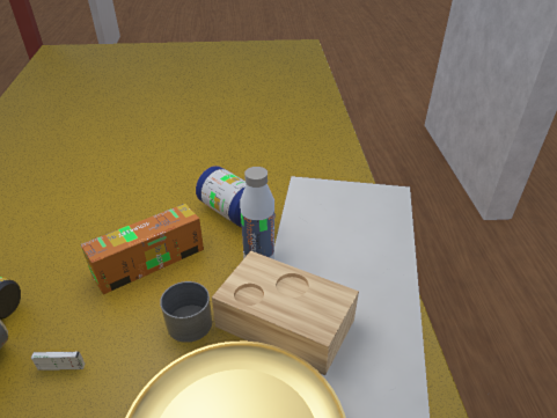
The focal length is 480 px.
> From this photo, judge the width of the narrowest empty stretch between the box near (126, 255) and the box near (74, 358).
112mm
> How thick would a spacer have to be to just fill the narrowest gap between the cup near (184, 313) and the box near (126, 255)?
85mm
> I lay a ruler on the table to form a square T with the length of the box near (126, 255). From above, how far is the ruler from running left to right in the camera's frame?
54°
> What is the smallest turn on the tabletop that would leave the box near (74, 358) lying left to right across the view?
1°
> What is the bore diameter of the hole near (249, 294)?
37mm
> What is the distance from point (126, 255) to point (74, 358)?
153mm
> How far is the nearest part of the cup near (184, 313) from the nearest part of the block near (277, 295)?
5mm
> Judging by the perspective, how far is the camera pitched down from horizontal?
38°
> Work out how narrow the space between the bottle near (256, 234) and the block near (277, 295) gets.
27mm
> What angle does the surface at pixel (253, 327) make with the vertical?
0°
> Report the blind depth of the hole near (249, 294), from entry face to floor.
7mm
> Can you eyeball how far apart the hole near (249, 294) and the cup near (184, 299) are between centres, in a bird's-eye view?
81mm
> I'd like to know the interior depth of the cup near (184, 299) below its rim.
45mm
